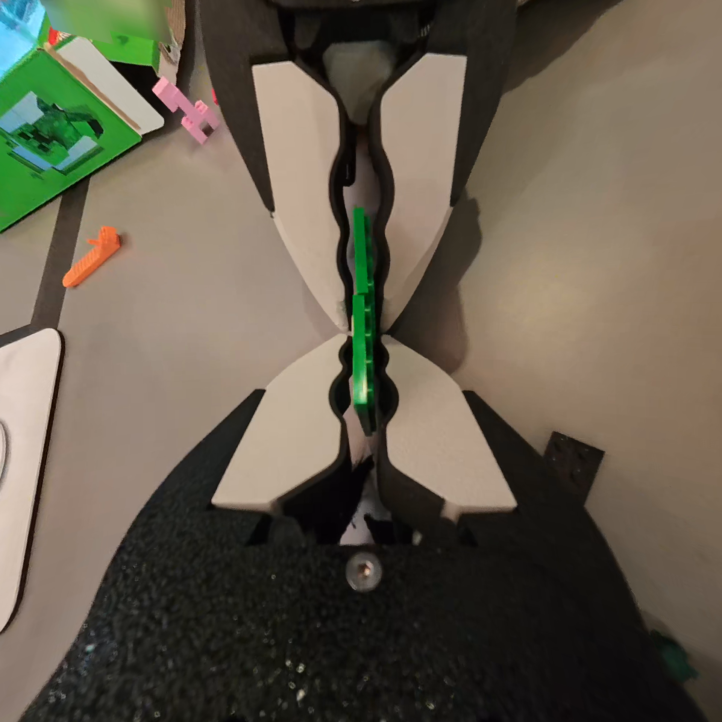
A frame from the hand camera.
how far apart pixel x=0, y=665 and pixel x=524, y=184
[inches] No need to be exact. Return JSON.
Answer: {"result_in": 17}
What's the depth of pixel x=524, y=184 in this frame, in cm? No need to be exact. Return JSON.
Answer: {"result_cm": 14}
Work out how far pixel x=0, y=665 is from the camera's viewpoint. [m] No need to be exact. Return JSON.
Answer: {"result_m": 0.20}
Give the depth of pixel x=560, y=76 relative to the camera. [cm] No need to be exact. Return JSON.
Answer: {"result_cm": 15}
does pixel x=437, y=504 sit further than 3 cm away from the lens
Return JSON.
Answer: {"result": true}
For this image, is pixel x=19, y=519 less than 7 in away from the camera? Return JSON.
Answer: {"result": false}
